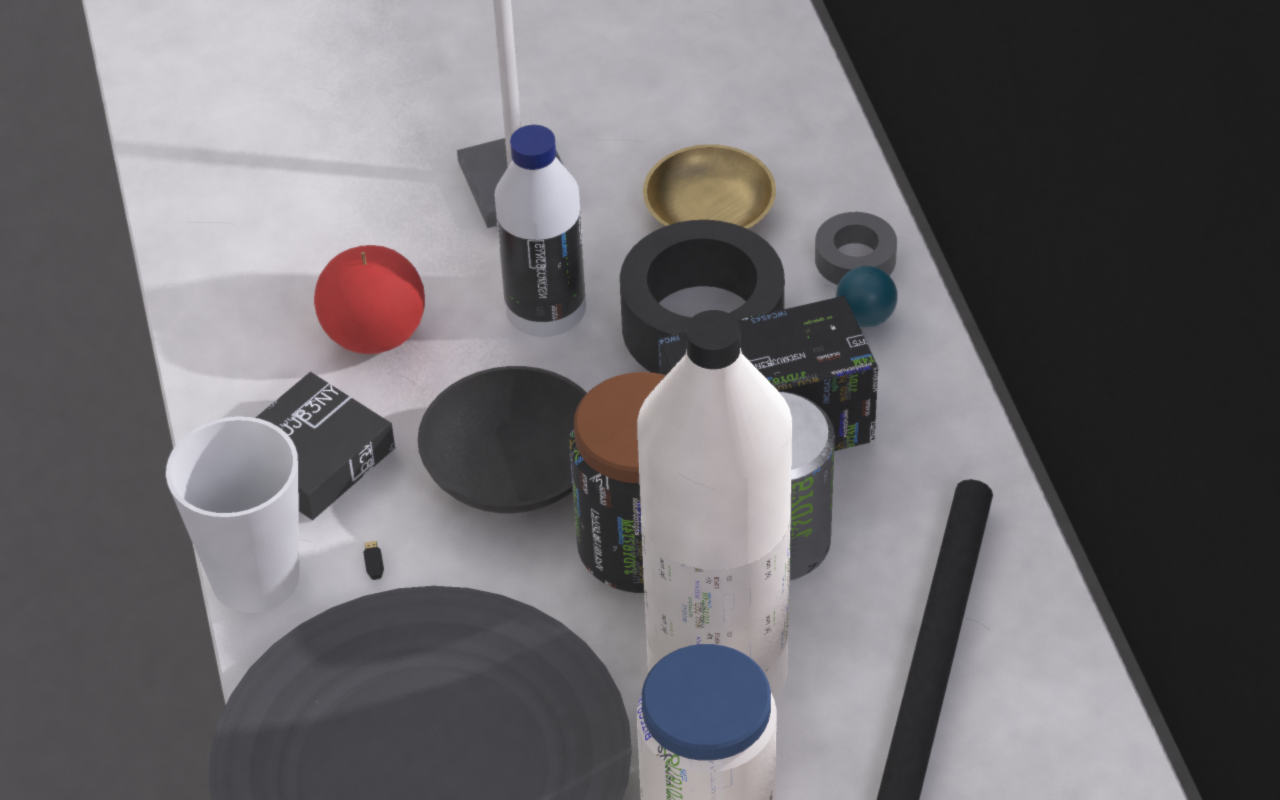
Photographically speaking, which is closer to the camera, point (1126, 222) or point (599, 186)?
point (599, 186)

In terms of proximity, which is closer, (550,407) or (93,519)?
(550,407)

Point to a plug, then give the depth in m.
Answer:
[373, 560], 1.832 m

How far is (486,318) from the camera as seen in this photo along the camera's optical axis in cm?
198.3

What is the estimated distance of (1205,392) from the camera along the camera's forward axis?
229.1cm

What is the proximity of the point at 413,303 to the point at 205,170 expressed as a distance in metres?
0.255

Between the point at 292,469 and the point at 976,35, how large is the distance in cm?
116.1

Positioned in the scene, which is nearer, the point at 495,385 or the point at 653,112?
the point at 495,385

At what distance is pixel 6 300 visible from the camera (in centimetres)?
297.6

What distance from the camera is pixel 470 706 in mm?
1757

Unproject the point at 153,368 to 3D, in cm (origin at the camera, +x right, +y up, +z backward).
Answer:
(-50.1, 3.2, -290.5)

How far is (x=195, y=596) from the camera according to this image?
8.877 ft

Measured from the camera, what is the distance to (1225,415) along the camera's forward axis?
225.7cm

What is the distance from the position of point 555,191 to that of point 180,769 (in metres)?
0.914

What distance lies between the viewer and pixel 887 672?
1.770 metres

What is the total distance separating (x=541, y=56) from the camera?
7.106ft

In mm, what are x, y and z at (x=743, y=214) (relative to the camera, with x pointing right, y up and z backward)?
(75, 134, -2039)

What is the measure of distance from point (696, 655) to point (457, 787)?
18.3 cm
